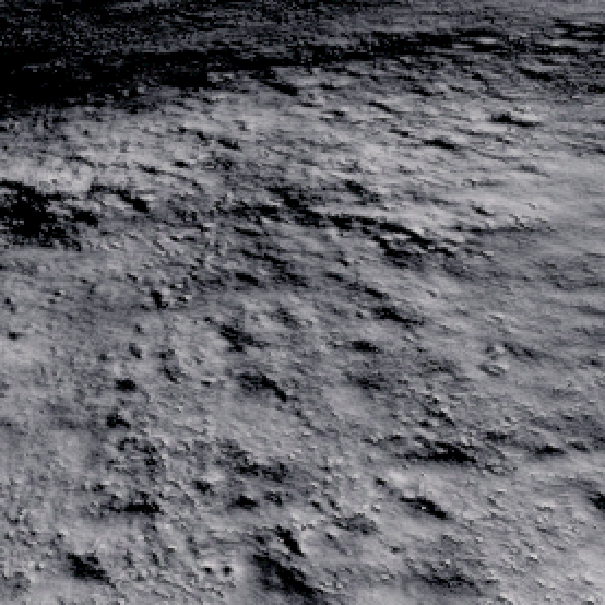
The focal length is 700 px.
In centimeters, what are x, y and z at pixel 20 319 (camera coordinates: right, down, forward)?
(-588, 42, 1509)

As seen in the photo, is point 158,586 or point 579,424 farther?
point 579,424

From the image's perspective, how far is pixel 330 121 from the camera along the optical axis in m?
26.0

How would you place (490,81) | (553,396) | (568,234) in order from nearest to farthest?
(553,396) < (568,234) < (490,81)

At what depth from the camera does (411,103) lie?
26.7 metres

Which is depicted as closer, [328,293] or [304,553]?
[304,553]

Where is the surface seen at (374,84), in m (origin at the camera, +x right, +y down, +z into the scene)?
(3.13, -9.08, 29.95)

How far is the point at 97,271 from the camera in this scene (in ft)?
55.4

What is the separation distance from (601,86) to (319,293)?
1747cm

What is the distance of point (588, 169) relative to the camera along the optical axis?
61.7 ft

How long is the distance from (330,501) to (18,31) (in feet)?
169

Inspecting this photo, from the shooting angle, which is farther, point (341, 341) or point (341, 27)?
point (341, 27)

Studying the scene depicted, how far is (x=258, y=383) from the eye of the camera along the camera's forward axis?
11.5 metres

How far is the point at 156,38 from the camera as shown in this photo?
4474 cm

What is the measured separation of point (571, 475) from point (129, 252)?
12331 mm

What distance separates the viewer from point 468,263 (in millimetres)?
14607

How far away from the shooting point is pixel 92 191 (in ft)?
75.5

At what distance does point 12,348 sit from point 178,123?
56.9 ft

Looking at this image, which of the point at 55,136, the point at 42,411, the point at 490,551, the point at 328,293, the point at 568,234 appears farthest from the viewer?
the point at 55,136

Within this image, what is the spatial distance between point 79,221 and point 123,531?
13379 millimetres

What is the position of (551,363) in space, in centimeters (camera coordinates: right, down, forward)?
(402, 100, 1097)

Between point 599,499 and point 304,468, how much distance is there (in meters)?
3.81

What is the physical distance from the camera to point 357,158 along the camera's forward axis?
21903mm
